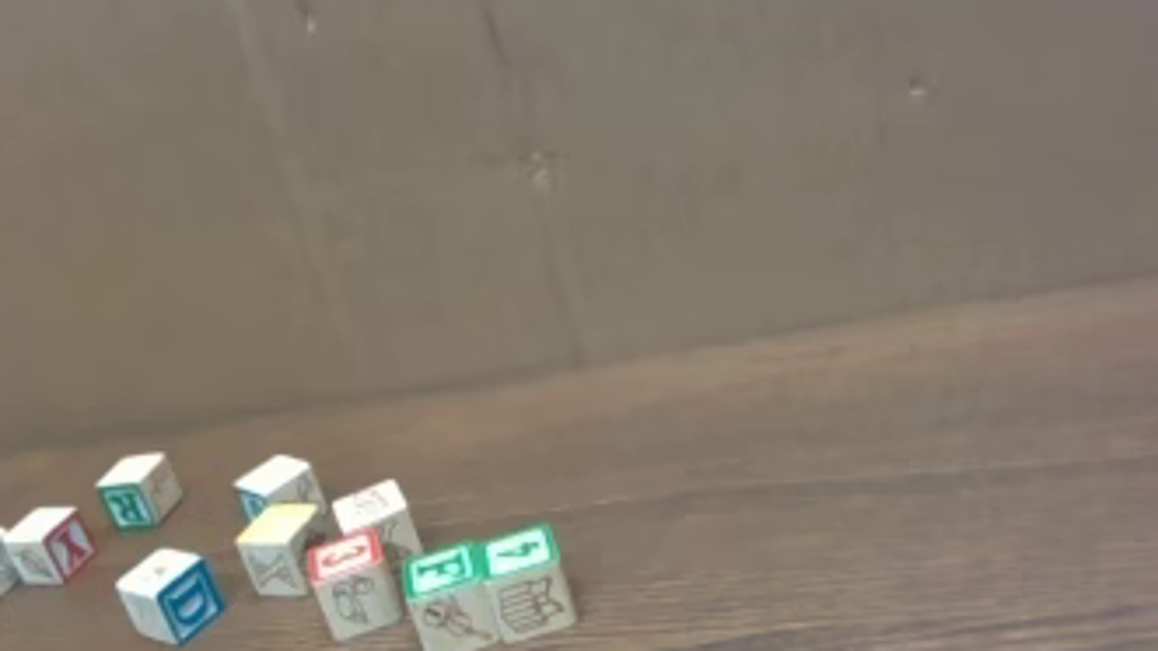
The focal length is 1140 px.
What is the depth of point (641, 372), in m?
0.62
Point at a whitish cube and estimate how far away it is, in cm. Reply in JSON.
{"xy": [449, 607], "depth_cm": 43.3}
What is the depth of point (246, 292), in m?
0.70
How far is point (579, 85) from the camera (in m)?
0.58
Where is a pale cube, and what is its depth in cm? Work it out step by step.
Location: (169, 593)
Opposite edges: (145, 557), (197, 636)
Size in the image = sqrt((197 - 145)^2 + (636 - 557)^2) = 95 px
Physical size: about 4.3 cm
Depth = focal length * physical size / size in the image = 1140 * 4.3 / 95 = 51.6 cm
